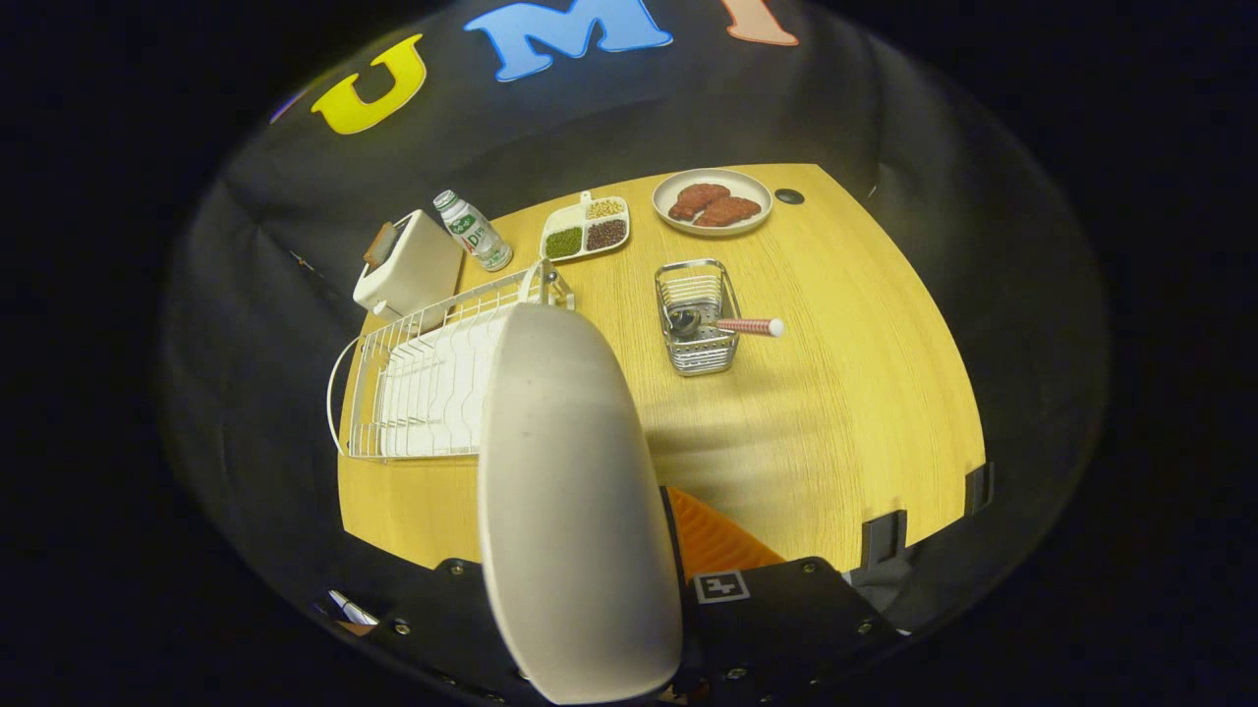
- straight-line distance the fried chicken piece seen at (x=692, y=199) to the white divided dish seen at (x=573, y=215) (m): 0.211
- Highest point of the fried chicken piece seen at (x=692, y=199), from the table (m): 0.021
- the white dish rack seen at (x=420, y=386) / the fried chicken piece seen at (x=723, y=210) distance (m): 0.579
